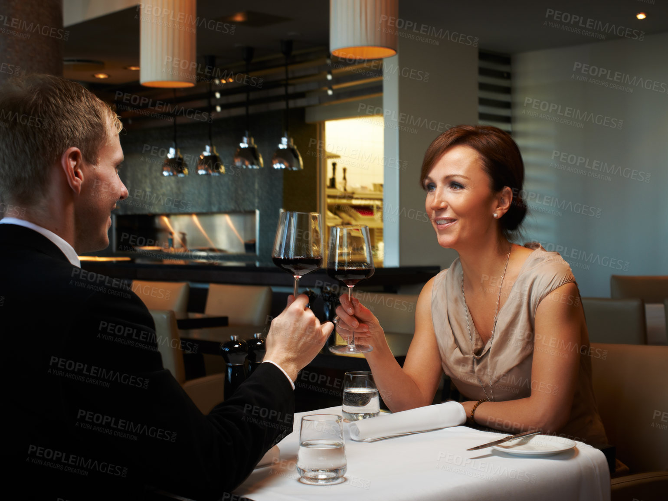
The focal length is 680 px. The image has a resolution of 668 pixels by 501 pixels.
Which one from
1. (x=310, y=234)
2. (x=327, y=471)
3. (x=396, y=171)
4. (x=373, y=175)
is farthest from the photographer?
(x=373, y=175)

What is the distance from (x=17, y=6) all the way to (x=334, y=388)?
231 cm

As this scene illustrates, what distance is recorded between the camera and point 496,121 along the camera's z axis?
674cm

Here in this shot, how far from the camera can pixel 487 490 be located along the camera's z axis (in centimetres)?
115

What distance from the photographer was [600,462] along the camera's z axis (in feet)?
4.26

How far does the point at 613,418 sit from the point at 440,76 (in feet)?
14.6

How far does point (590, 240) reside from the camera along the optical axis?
643cm

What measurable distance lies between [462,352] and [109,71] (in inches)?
270

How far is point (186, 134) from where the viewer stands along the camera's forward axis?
872cm

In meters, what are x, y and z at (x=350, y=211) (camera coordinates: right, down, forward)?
(0.20, -0.45, 7.92)

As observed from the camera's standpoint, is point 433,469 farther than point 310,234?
No

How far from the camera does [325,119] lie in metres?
7.34

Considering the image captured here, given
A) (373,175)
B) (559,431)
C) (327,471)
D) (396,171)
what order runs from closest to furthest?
(327,471), (559,431), (396,171), (373,175)

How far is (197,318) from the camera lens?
3871 millimetres

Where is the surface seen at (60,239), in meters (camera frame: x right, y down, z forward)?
(-0.45, -0.02, 1.12)

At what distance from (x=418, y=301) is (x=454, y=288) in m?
0.13

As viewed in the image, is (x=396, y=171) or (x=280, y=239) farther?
(x=396, y=171)

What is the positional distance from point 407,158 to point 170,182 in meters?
4.33

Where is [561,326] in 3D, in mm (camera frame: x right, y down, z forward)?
(583, 195, 1731)

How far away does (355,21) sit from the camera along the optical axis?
312 centimetres

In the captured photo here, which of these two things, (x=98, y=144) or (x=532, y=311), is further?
(x=532, y=311)

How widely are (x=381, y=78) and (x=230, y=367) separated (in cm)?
503

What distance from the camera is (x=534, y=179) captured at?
680 centimetres
